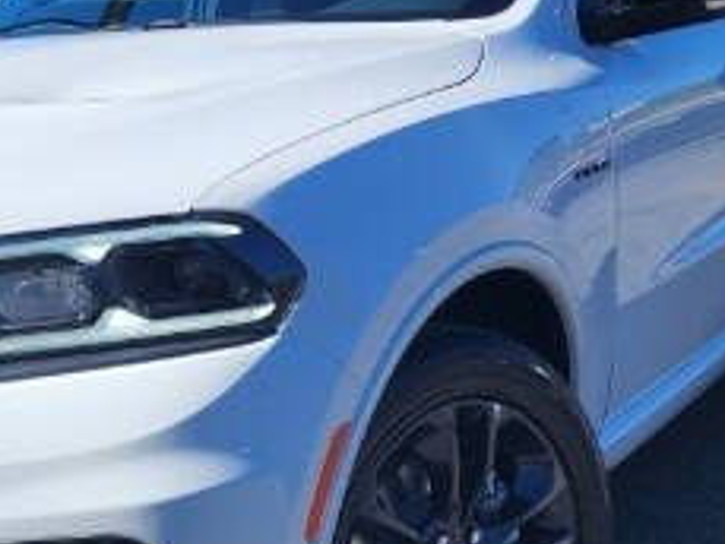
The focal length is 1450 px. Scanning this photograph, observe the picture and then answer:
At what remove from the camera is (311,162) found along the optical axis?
2220mm

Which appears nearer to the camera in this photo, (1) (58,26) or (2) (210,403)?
(2) (210,403)

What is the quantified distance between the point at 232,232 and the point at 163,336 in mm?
184

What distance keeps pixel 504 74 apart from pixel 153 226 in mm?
1070

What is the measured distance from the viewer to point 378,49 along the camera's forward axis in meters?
2.88

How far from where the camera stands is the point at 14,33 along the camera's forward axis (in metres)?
3.86

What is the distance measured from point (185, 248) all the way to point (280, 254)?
0.46ft

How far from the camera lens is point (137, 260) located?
202 centimetres

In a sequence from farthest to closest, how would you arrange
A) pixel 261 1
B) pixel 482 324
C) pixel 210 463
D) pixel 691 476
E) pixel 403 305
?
pixel 691 476
pixel 261 1
pixel 482 324
pixel 403 305
pixel 210 463

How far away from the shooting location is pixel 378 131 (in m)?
2.41

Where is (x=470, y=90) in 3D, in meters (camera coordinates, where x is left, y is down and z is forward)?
(-0.20, -0.34, 2.74)

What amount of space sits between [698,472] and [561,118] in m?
1.96

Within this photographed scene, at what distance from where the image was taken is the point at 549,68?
118 inches

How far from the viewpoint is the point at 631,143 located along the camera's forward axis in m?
3.23

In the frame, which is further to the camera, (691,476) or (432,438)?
(691,476)

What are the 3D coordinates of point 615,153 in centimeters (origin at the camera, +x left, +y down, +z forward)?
(-54, -25, 314)

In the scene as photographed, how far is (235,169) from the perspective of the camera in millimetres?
2131

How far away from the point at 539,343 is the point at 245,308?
1.09 meters

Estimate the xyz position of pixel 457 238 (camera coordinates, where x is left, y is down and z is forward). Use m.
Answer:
(-0.16, -0.05, 2.46)

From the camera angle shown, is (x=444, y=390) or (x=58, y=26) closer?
(x=444, y=390)

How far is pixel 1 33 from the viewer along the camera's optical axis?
389cm

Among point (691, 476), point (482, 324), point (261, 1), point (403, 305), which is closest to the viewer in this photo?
point (403, 305)

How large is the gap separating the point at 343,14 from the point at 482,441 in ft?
3.84
